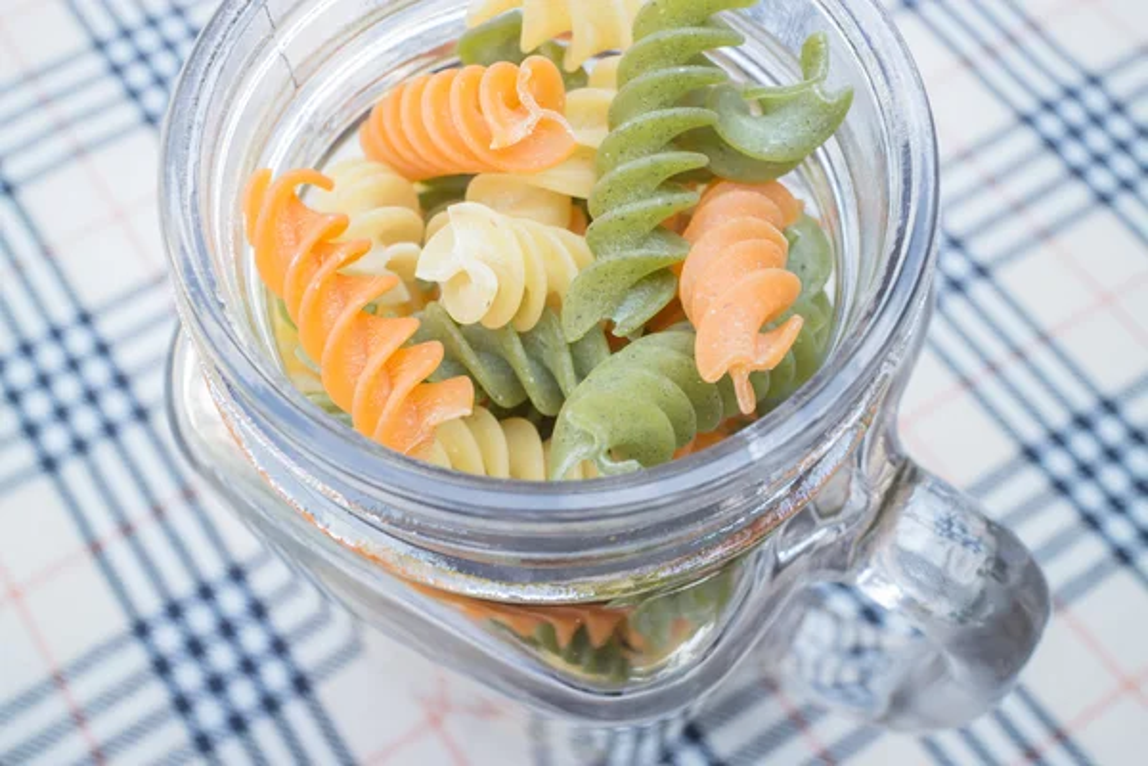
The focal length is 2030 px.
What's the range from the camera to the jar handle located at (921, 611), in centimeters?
Approximately 23.6 centimeters.

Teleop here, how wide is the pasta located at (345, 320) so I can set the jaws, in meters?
Something like 0.011 meters.

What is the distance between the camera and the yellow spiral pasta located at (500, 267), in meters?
0.201 meters from the camera.

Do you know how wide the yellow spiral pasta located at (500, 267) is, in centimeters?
1.1 centimeters wide.

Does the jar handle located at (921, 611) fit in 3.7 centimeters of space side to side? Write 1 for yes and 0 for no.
1

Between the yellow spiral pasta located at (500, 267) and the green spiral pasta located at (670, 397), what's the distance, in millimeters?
I'd say 22 millimeters.

